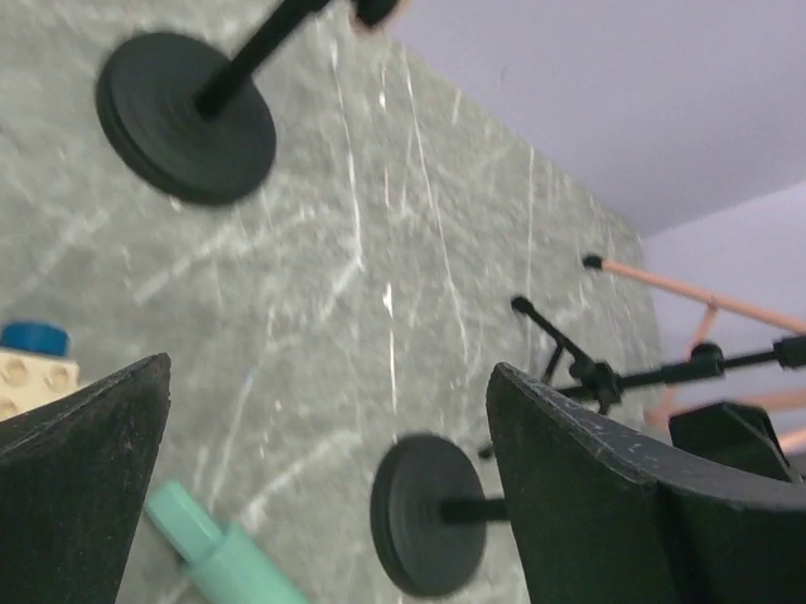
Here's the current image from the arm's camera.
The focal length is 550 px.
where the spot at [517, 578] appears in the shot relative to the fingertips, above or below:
Below.
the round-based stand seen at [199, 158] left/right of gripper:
Left.
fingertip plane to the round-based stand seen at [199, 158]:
18.7 cm.
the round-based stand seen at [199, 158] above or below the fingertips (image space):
Above.
